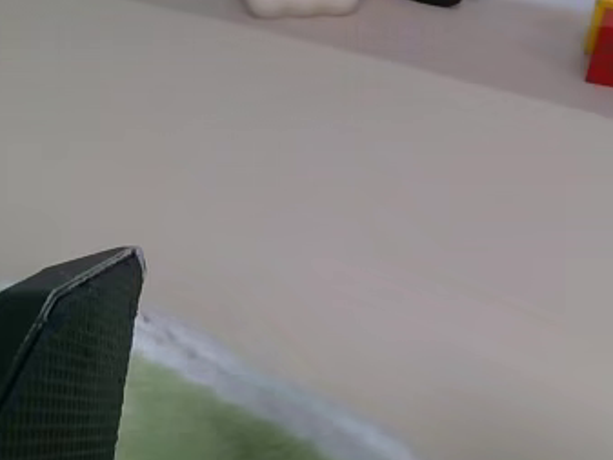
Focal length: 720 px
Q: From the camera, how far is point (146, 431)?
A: Looks like 0.198 m.
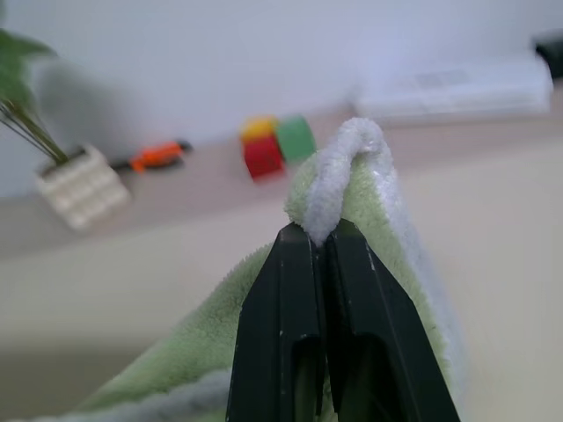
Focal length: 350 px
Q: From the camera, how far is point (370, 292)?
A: Looks like 0.065 m.
